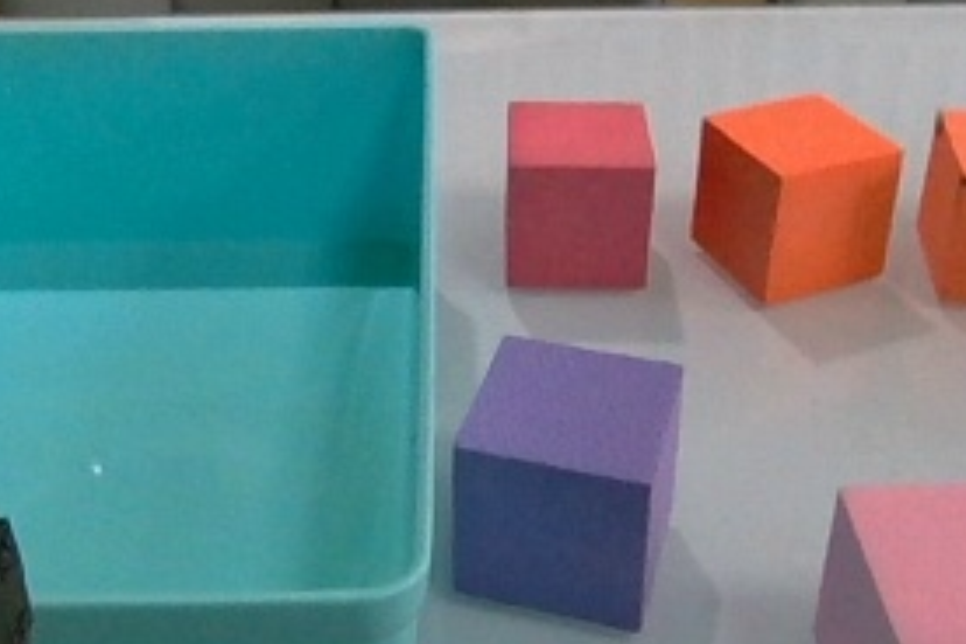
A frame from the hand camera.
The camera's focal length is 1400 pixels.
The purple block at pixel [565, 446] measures 6 cm across.
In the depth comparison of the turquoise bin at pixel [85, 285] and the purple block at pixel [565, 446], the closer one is the purple block.
